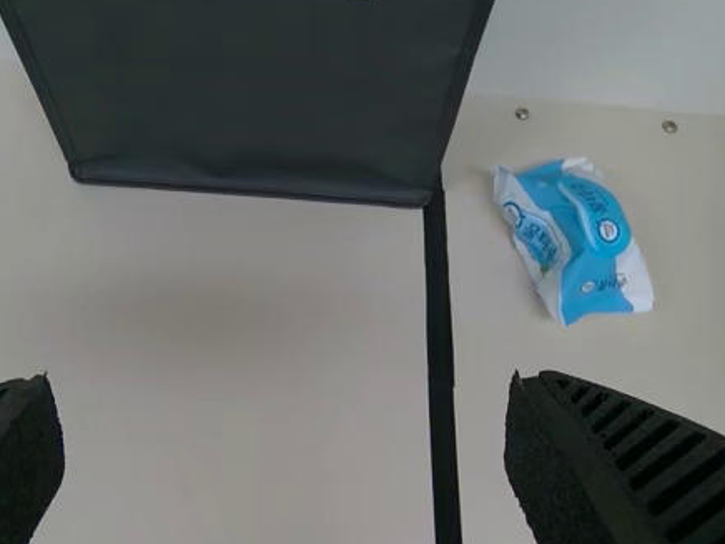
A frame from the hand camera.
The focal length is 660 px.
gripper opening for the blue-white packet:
7.9 cm
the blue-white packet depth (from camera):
46.1 cm
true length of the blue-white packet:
12.9 cm
